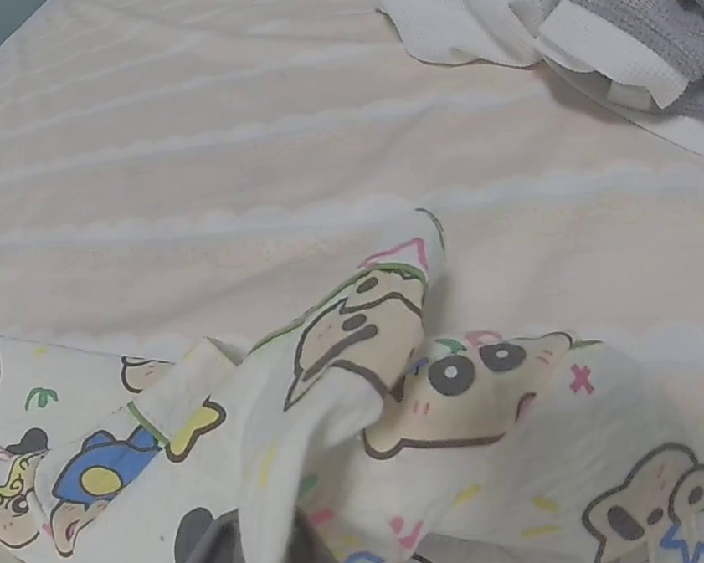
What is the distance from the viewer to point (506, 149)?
0.689 feet

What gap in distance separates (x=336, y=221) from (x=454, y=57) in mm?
142

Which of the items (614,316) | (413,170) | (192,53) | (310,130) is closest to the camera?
(614,316)

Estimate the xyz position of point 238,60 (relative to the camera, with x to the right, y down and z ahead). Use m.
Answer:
(-0.084, -0.178, 0.316)

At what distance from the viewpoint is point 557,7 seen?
0.635ft

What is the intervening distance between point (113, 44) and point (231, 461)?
51.7cm

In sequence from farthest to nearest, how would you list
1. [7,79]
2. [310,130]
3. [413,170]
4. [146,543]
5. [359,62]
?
[7,79] > [359,62] > [310,130] > [413,170] > [146,543]

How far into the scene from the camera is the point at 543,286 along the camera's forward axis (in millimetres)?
166

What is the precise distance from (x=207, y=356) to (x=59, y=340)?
0.100 meters

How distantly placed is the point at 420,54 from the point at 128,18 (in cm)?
42.1

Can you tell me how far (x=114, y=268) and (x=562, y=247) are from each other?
218mm

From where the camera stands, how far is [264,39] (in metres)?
0.327

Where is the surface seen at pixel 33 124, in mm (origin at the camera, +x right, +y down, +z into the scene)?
(-319, -167, 351)

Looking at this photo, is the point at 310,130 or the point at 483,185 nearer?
the point at 483,185

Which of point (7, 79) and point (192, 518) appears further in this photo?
point (7, 79)

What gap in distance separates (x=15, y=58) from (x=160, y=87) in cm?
50.9

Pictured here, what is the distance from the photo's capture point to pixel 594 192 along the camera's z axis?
0.606 feet

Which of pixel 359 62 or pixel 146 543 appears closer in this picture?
pixel 146 543

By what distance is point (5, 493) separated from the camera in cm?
12.5

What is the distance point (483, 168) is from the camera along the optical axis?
0.205 metres

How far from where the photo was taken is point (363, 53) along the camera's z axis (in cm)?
28.5

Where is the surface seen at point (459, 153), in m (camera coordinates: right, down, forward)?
(0.055, -0.063, 0.214)

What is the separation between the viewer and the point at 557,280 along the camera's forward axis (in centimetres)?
16.6
